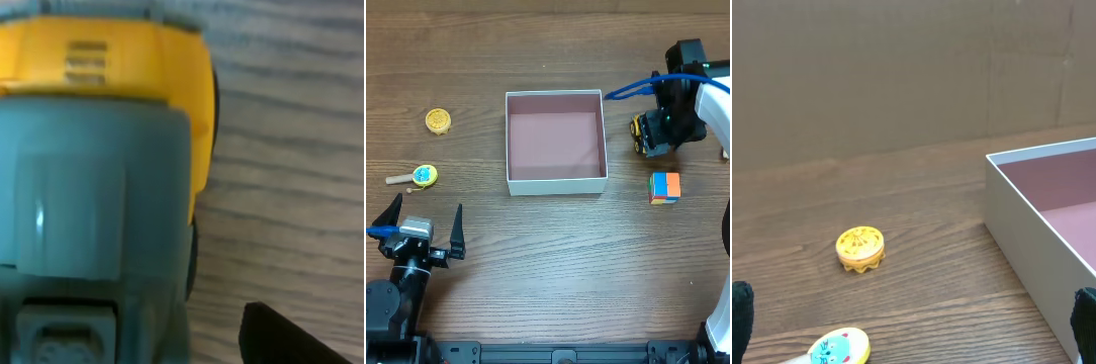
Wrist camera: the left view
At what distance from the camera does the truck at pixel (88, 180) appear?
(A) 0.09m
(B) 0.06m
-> (B)
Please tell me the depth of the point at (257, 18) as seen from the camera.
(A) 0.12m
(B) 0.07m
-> (A)
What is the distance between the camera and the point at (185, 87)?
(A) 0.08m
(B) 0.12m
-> (A)
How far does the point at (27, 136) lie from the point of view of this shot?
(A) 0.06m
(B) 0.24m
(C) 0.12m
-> (A)
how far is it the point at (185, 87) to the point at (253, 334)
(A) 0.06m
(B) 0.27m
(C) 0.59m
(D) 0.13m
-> (A)
